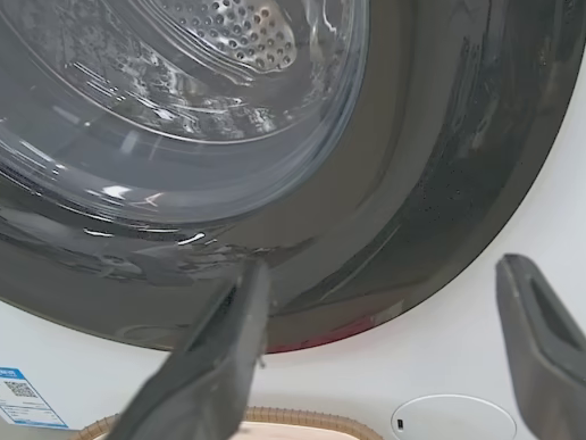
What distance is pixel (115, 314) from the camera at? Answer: 45.5 cm
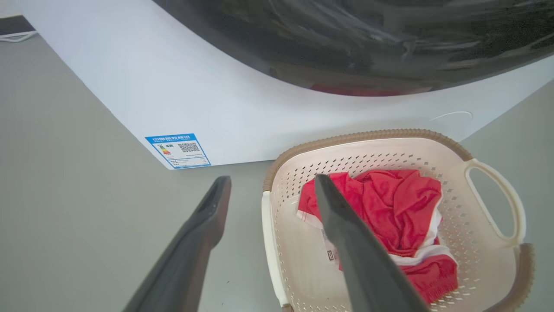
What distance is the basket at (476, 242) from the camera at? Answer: 27.8 cm
